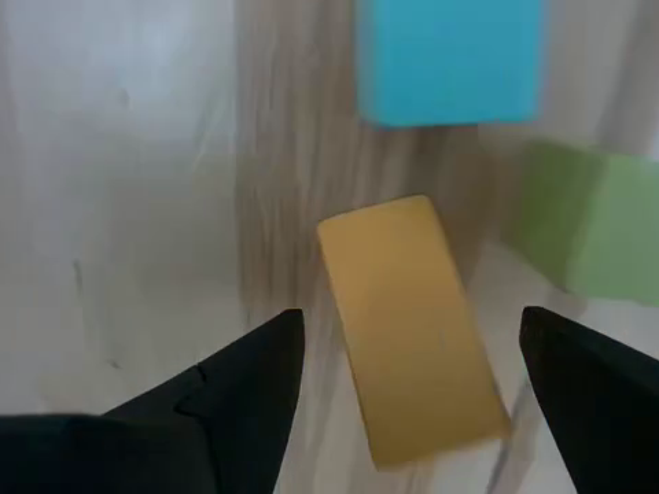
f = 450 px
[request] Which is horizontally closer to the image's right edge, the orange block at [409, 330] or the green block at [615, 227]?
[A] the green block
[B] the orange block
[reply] [A] the green block
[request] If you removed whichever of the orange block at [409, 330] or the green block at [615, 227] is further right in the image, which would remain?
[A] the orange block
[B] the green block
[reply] [A] the orange block
